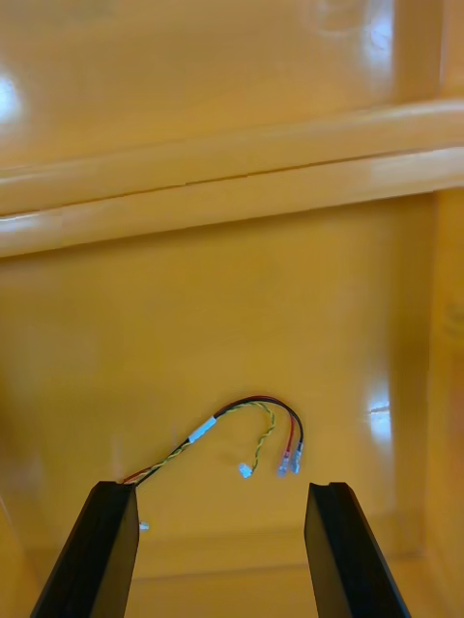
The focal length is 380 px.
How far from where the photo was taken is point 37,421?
250 mm

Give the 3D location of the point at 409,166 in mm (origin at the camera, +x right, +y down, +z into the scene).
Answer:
(67, -51, 136)

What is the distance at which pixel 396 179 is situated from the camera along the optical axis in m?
0.137

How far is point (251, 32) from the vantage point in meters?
0.177

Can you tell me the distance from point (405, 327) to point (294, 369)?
7.1cm

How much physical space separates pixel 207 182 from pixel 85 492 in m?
0.241

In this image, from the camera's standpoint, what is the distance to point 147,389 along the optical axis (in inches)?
9.51

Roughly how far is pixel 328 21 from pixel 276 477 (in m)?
0.267

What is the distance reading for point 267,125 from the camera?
0.191 m

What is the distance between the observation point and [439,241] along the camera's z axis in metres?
0.210

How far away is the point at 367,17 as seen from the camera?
17.5cm

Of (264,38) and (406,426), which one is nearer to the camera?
(264,38)

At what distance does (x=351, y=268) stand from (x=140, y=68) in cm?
15.0

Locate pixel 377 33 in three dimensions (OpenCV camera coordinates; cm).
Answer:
(7.2, -12.9, 17.7)

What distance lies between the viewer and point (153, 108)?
0.618 ft

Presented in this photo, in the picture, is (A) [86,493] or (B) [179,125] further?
(A) [86,493]

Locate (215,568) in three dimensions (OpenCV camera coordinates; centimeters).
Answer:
(-0.7, 20.1, 29.2)

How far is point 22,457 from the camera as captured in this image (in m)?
0.260

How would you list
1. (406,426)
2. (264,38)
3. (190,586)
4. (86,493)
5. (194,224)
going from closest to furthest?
(194,224) → (264,38) → (406,426) → (86,493) → (190,586)

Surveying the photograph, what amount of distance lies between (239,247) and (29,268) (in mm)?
120

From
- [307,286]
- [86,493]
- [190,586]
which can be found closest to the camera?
[307,286]

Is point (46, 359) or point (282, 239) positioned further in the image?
point (46, 359)

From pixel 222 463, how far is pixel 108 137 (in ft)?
0.699
